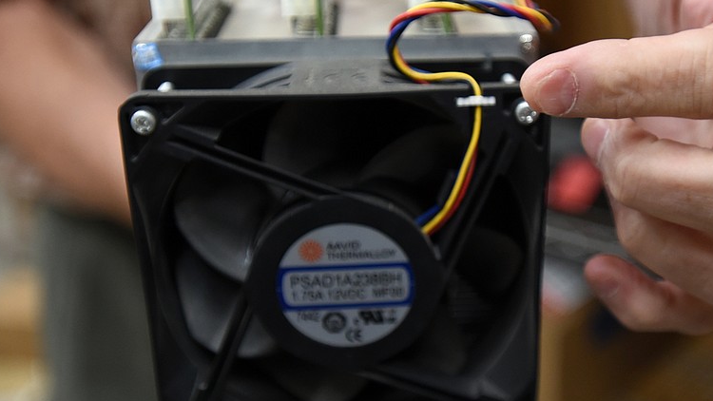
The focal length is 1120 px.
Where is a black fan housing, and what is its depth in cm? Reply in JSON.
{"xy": [335, 253], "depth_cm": 33.4}
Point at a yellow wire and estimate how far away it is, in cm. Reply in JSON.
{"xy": [470, 141], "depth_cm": 32.4}
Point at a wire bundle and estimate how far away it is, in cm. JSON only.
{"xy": [421, 75], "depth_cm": 32.0}
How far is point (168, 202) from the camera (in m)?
0.341
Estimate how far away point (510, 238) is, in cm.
34.7
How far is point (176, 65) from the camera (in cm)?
32.9
